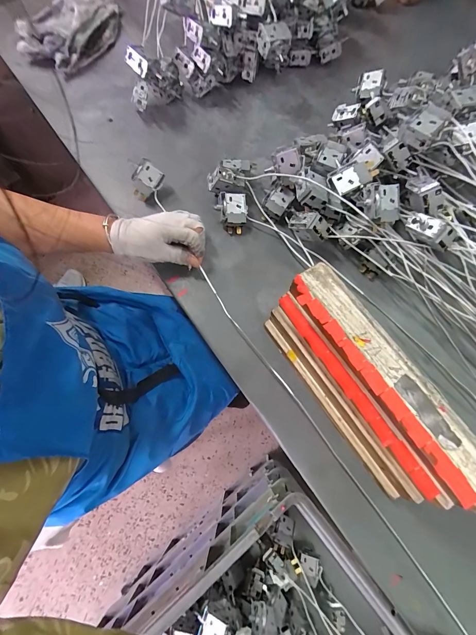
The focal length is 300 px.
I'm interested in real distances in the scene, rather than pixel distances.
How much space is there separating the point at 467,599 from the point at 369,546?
0.339 ft

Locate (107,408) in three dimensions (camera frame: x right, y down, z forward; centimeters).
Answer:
(-19.1, 13.4, 43.6)

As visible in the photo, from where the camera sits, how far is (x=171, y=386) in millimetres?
562

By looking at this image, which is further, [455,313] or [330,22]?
[330,22]

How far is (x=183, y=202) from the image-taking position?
48.5cm

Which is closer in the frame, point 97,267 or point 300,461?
point 300,461

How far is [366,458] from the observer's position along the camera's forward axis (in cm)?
34.9

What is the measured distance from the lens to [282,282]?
0.432 m

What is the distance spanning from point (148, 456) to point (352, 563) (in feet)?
1.152

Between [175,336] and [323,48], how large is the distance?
2.044ft

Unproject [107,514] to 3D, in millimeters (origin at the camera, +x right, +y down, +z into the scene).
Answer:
(-415, 629, 950)

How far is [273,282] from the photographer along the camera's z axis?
43.5 centimetres

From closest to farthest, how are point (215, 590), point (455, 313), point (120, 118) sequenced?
point (455, 313) < point (215, 590) < point (120, 118)

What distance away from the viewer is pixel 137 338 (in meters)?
0.578

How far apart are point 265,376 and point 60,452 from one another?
0.239 meters

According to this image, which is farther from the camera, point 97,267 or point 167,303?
point 97,267

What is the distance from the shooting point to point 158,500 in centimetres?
97.1

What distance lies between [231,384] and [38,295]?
16.70 inches

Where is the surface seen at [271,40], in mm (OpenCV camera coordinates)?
(51, -423, 456)

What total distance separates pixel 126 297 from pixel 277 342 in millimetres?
359

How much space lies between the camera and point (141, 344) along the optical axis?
0.584 m

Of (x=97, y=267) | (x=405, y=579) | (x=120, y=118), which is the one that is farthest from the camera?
(x=97, y=267)

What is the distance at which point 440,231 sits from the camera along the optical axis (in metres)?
0.343
